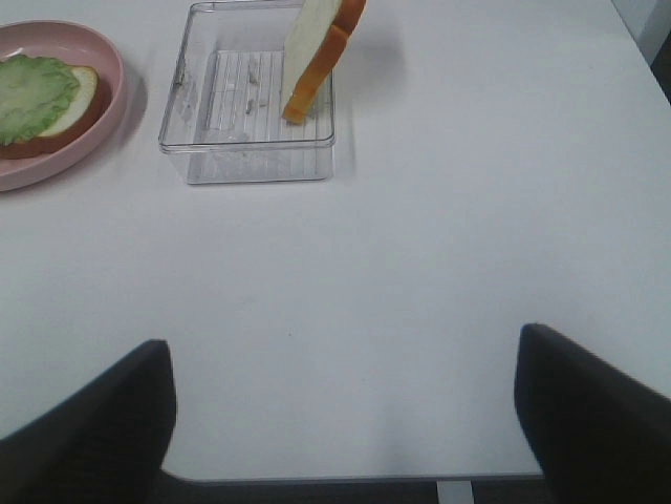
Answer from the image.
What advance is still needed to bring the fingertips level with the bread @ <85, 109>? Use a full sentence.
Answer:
In the gripper's forward direction, the gap from the tips to the bread @ <85, 109> measures 36.2 centimetres.
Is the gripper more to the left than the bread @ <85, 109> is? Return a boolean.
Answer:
False
